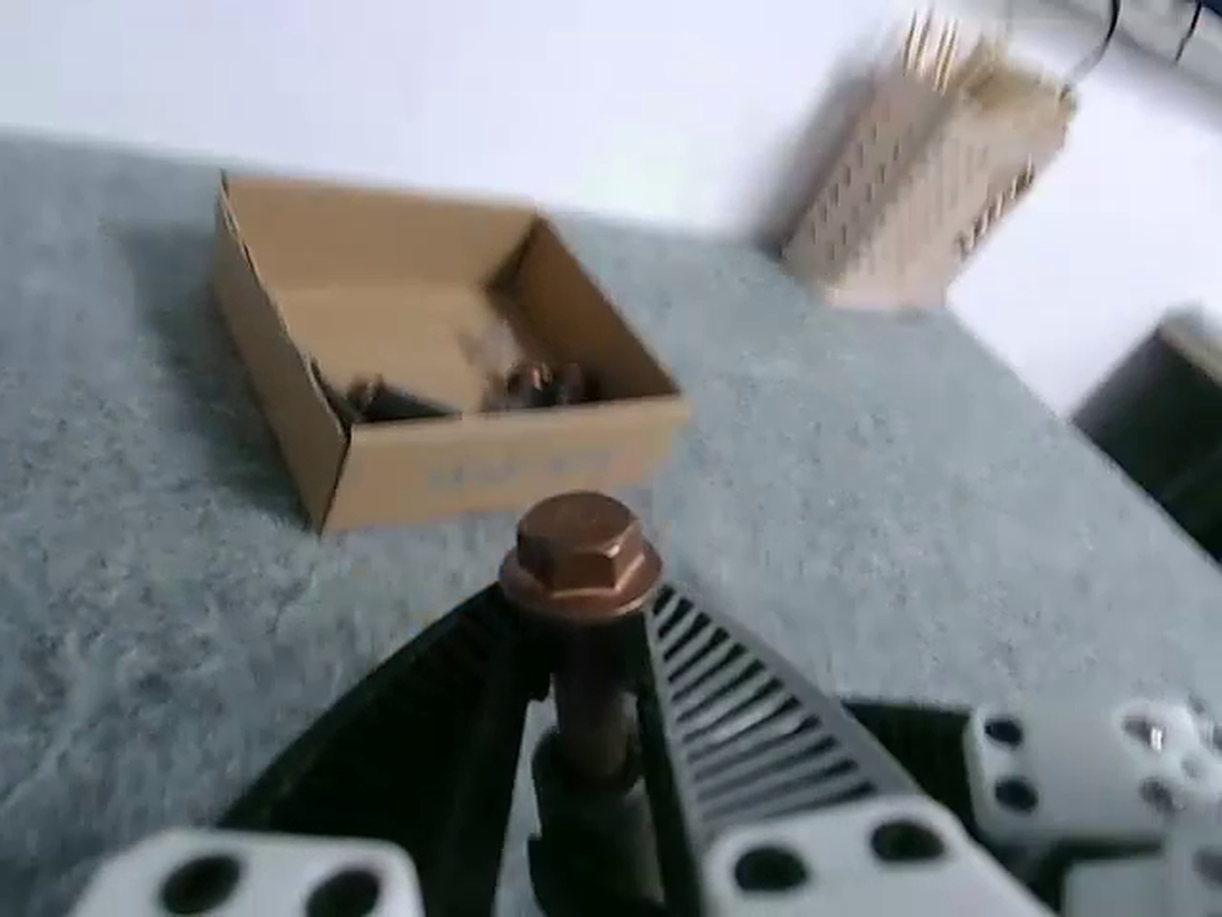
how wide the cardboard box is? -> 16.6 centimetres, roughly.
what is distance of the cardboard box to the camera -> Maybe 39.1 centimetres.
